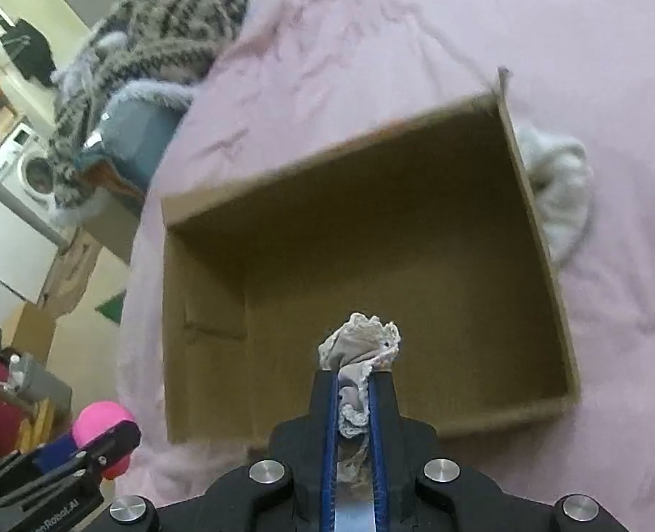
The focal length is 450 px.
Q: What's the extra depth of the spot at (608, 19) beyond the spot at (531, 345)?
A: roughly 17.9 cm
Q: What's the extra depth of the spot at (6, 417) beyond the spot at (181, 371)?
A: roughly 97.7 cm
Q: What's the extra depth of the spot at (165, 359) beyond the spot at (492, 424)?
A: roughly 11.8 cm
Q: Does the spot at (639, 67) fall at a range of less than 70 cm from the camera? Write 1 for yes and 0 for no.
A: 1
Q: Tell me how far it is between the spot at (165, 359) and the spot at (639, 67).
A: roughly 57.5 cm
